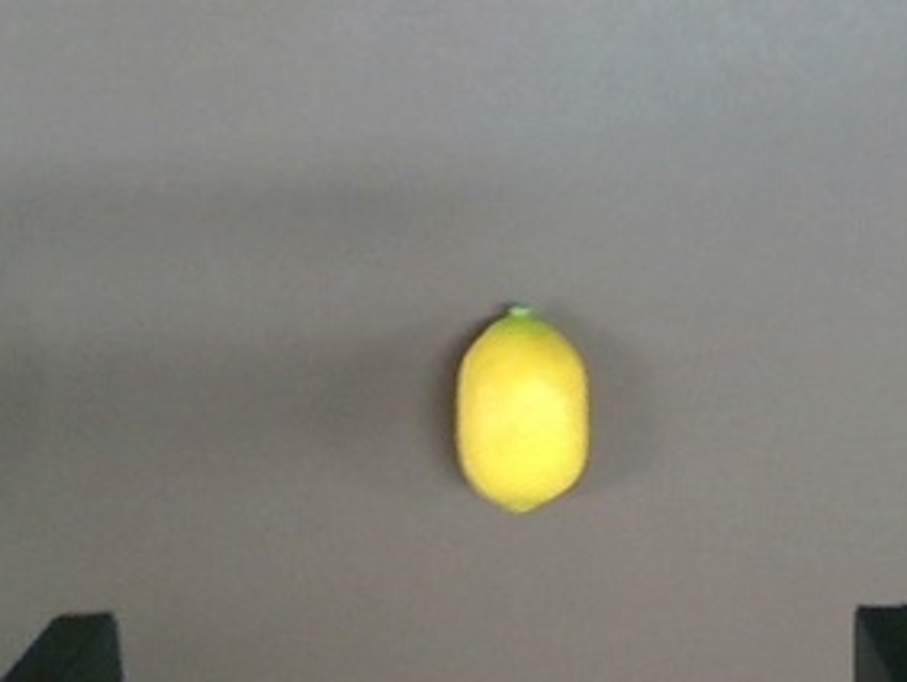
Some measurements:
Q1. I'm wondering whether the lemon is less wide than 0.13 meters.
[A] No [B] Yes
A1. [B] Yes

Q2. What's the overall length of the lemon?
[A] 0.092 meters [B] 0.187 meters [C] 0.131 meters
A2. [A] 0.092 meters

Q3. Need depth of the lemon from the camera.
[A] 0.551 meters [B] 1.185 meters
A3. [A] 0.551 meters

